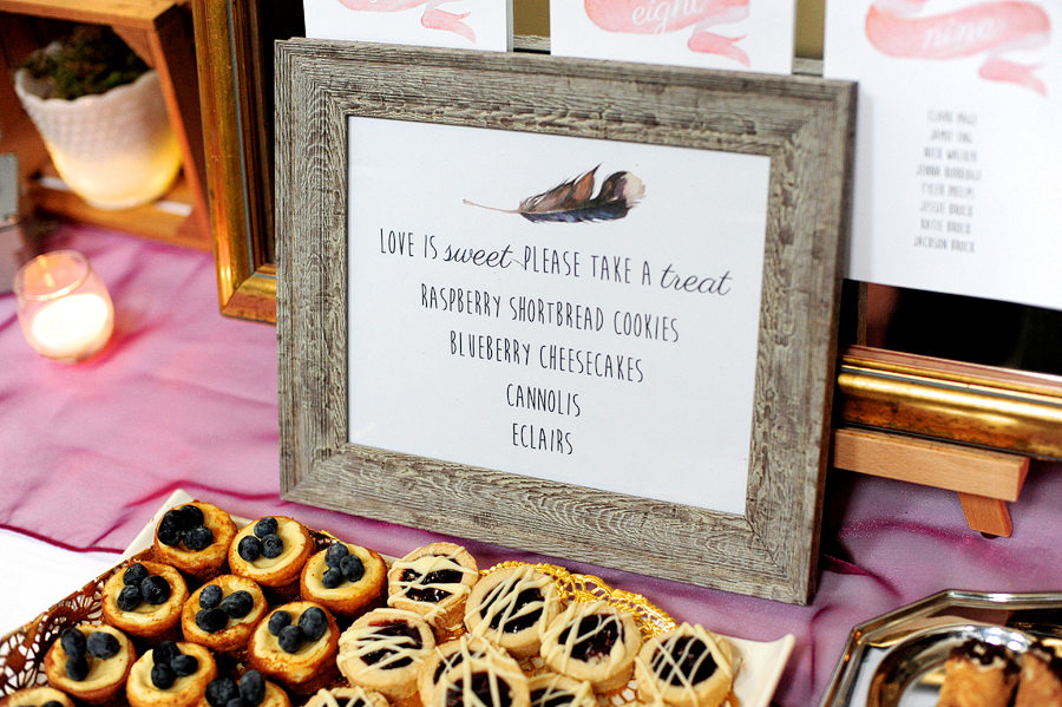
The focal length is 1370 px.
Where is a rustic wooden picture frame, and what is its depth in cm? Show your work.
Position in the image: (607, 115)
Endpoints: (276, 152), (828, 431)
Size in pixels = √((828 − 276)² + (431 − 152)²) = 619 px
Actual size ≈ 33.6 cm
Depth = focal length × actual size / size in pixels = 1370 × 33.6 / 619 = 74.4 cm
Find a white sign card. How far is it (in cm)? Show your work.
Position in the image: (556, 305)
Endpoints: (351, 234), (754, 375)
Size in pixels = √((754 − 351)² + (375 − 234)²) = 427 px
Actual size ≈ 23.6 cm
Depth = focal length × actual size / size in pixels = 1370 × 23.6 / 427 = 75.7 cm
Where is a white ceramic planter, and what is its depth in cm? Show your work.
Position in the image: (107, 141)
Endpoints: (15, 91), (176, 176)
Size in pixels = √((176 − 15)² + (176 − 91)²) = 182 px
Actual size ≈ 13.9 cm
Depth = focal length × actual size / size in pixels = 1370 × 13.9 / 182 = 104.6 cm
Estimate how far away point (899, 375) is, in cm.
75.4
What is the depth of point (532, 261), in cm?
75.5
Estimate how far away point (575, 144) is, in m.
0.73
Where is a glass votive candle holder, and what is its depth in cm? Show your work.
Position in the image: (64, 306)
Endpoints: (41, 255), (85, 358)
Size in pixels = √((85 − 41)² + (358 − 255)²) = 112 px
Actual size ≈ 8.0 cm
Depth = focal length × actual size / size in pixels = 1370 × 8.0 / 112 = 97.9 cm
